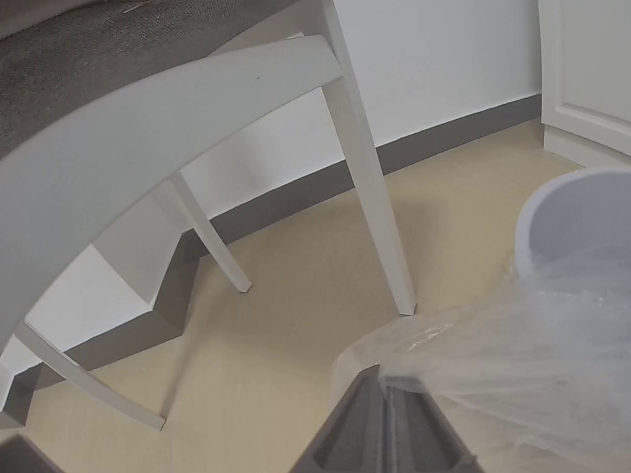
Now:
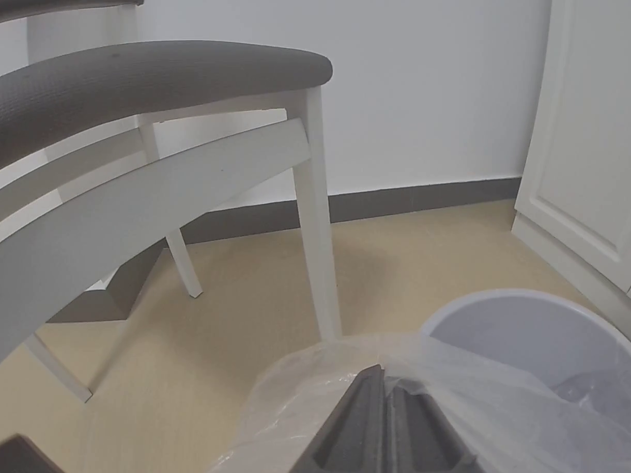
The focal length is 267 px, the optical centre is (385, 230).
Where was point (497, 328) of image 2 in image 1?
[585, 216]
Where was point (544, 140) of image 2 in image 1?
[556, 43]
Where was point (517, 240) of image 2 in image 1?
[553, 155]
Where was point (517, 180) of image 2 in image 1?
[536, 97]
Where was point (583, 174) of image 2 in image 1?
[605, 66]
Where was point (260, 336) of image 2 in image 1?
[324, 309]
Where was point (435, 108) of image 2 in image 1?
[435, 40]
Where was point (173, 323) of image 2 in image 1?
[231, 323]
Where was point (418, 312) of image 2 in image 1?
[479, 243]
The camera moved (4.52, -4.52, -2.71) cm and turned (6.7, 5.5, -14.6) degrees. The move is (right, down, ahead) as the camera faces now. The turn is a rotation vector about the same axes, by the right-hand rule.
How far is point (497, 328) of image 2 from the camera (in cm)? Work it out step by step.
In image 1: (585, 216)
Lens distortion: too large to triangulate
Depth by eye ≈ 26.2 cm
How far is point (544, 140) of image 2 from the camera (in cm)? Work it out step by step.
In image 1: (556, 43)
Lens distortion: too large to triangulate
Depth by eye ≈ 60.5 cm
